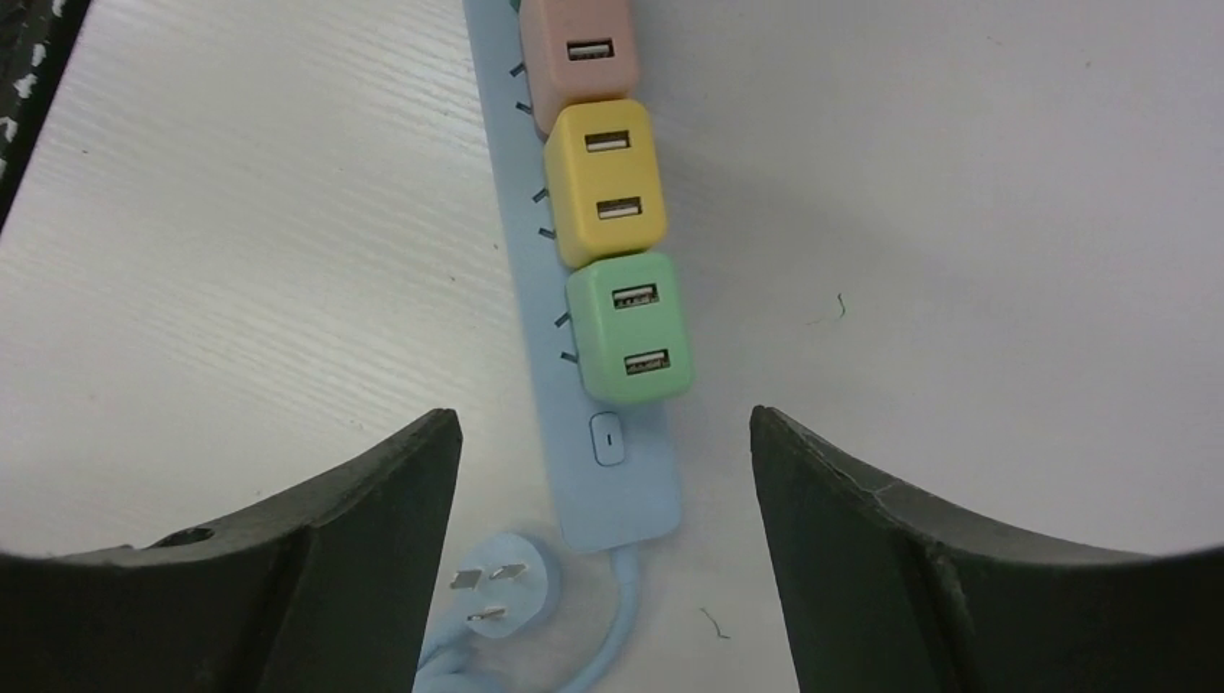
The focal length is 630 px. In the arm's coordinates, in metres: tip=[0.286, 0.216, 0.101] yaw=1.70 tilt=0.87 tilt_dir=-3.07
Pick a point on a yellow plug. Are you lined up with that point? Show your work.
Yellow plug: pixel (601, 165)
Where the gripper would land, going straight down: (596, 406)
Offset right in the picture ~ 0.001 m
Offset up in the picture ~ 0.065 m
Picture right, in the arm's axes = (cos(yaw), sin(yaw)) = (cos(1.70), sin(1.70)) = (-0.129, 0.992)
Picture up, in the arm's axes = (-sin(yaw), cos(yaw)) = (-0.992, -0.129)
Move = offset right * picture right + offset up * picture up = 0.001 * (-0.129, 0.992) + 0.065 * (-0.992, -0.129) = (-0.065, -0.007) m
New position = tip + move = (0.286, 0.216) + (-0.065, -0.007) = (0.221, 0.209) m
Length of the move = sqrt((-0.065)**2 + (-0.007)**2) = 0.065 m
Lined up (within 0.02 m)? 0.065 >= 0.02, so no
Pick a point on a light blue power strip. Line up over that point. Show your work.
Light blue power strip: pixel (609, 455)
Where the gripper would land, going straight down: (596, 406)
Offset right in the picture ~ 0.007 m
Offset up in the picture ~ -0.021 m
Picture right, in the arm's axes = (cos(yaw), sin(yaw)) = (cos(1.70), sin(1.70)) = (-0.129, 0.992)
Picture up, in the arm's axes = (-sin(yaw), cos(yaw)) = (-0.992, -0.129)
Move = offset right * picture right + offset up * picture up = 0.007 * (-0.129, 0.992) + (-0.021) * (-0.992, -0.129) = (0.020, 0.010) m
New position = tip + move = (0.286, 0.216) + (0.020, 0.010) = (0.306, 0.226) m
Length of the move = sqrt(0.020**2 + 0.010**2) = 0.022 m
Already lined up (within 0.02 m)? 0.022 >= 0.02, so no
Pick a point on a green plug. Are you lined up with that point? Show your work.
Green plug: pixel (622, 295)
Where the gripper would land, going straight down: (596, 406)
Offset right in the picture ~ 0.007 m
Offset up in the picture ~ 0.031 m
Picture right, in the arm's axes = (cos(yaw), sin(yaw)) = (cos(1.70), sin(1.70)) = (-0.129, 0.992)
Picture up, in the arm's axes = (-sin(yaw), cos(yaw)) = (-0.992, -0.129)
Move = offset right * picture right + offset up * picture up = 0.007 * (-0.129, 0.992) + 0.031 * (-0.992, -0.129) = (-0.032, 0.003) m
New position = tip + move = (0.286, 0.216) + (-0.032, 0.003) = (0.254, 0.219) m
Length of the move = sqrt((-0.032)**2 + 0.003**2) = 0.032 m
Lined up (within 0.02 m)? 0.032 >= 0.02, so no
